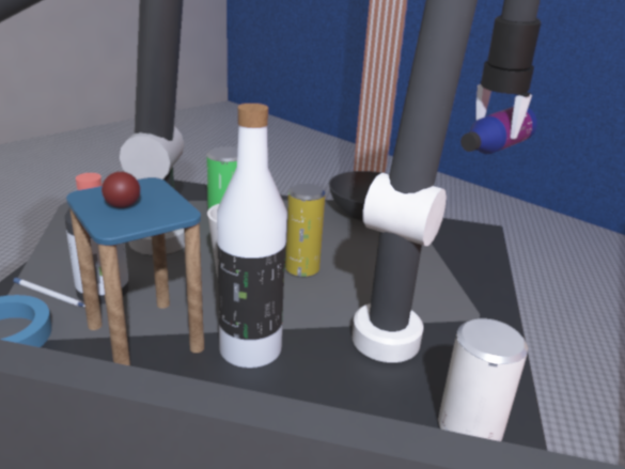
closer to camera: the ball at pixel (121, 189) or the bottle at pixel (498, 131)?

ball

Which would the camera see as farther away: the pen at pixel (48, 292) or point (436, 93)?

pen at pixel (48, 292)

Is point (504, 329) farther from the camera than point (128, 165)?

No

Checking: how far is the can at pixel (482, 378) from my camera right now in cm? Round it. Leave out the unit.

53

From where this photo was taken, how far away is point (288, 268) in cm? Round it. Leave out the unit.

84

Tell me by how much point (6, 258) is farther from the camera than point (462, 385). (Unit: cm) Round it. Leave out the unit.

202

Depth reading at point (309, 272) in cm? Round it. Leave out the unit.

84

